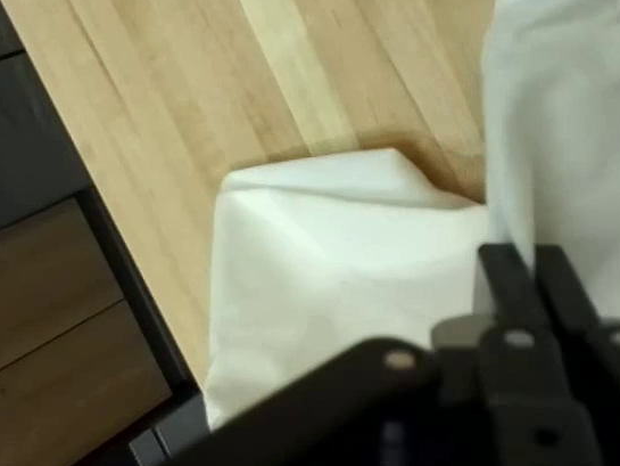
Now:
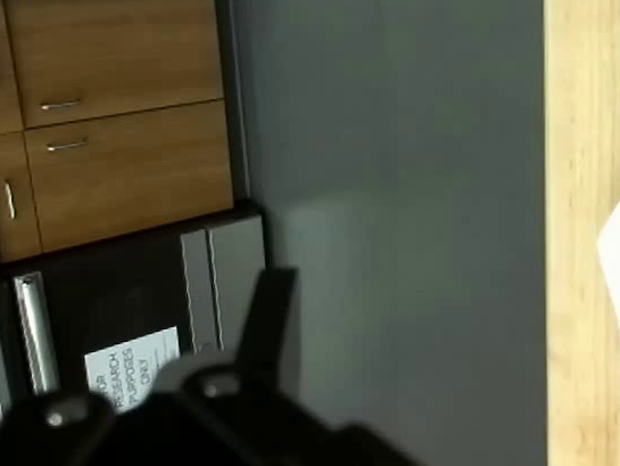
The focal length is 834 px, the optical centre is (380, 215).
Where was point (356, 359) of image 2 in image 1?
out of view
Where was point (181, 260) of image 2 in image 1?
[136, 464]
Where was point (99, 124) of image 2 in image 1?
[11, 371]
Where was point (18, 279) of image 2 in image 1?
out of view
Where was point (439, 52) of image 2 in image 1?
hidden
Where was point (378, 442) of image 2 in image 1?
on the gripper
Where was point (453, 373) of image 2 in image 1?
out of view
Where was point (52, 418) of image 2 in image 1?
on the gripper
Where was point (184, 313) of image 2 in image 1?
out of view
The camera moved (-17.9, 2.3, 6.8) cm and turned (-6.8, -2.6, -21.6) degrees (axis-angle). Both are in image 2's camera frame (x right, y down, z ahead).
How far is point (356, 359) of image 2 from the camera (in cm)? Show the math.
Match in image 1: out of view, so can't triangulate
Estimated depth ≈ 242.9 cm
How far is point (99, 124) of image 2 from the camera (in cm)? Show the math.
Match in image 1: (11, 371)
Lens distortion: small
Without the rotation = (11, 371) rotated by (6.8, 2.6, 21.6) degrees = (44, 135)
Shift in x = 44 - 99 = -55 px
Pixels from centre = 44 - 380 = -336 px
Depth = (focal length · move right - pixels from centre · move ahead) / shift = (834 · (-17.9) - (-336) · 6.8) / (-55) = (-14928.6 - (-2284.8)) / (-55) = -12643.8 / (-55) = 229.9 cm
